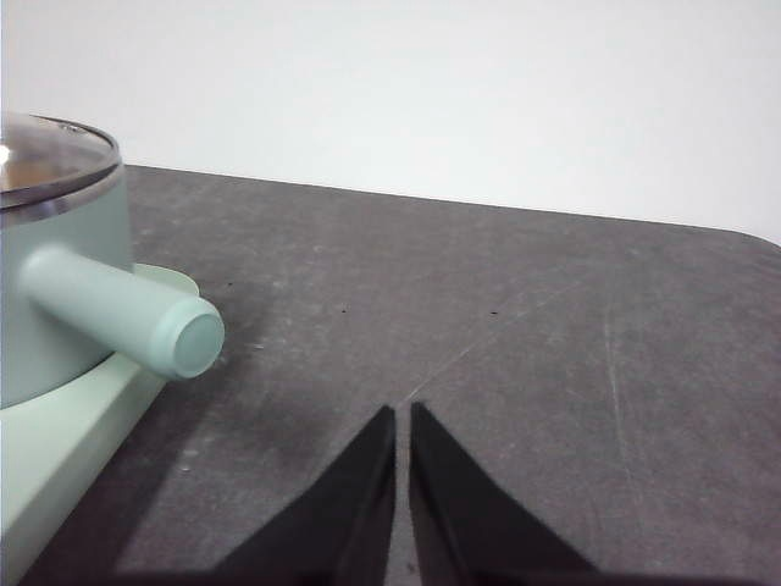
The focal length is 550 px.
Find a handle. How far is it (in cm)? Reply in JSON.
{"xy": [166, 329], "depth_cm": 19.1}
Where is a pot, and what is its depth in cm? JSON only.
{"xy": [77, 305], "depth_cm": 21.2}
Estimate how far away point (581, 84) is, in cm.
65.5
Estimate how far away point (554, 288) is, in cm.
52.4
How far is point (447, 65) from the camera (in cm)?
65.5
